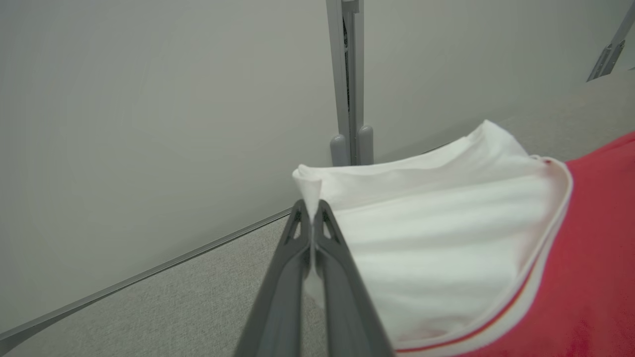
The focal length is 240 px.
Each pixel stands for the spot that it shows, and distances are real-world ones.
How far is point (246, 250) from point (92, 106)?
332mm

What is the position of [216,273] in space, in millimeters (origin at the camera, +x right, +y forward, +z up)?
(-96, 224, -77)

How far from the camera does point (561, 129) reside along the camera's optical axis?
316mm

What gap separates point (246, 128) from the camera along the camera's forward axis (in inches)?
18.25

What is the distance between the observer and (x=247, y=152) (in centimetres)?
49.4

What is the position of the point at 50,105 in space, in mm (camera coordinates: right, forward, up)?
(-374, 314, 120)

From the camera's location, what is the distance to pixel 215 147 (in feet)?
1.493

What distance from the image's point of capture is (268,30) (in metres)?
0.381

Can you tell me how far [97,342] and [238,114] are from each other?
368 mm

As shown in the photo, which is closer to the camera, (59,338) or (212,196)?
(59,338)

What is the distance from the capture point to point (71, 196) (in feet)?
1.287

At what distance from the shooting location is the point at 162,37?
32.8cm

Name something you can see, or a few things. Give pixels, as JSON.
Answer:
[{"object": "white sleeve", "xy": [436, 238]}]

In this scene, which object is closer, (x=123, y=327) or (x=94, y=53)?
(x=123, y=327)

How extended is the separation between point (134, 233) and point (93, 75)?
0.303 metres

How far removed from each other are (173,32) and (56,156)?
26.2cm

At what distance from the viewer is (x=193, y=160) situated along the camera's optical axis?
0.452 meters

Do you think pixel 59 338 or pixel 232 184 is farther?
pixel 232 184
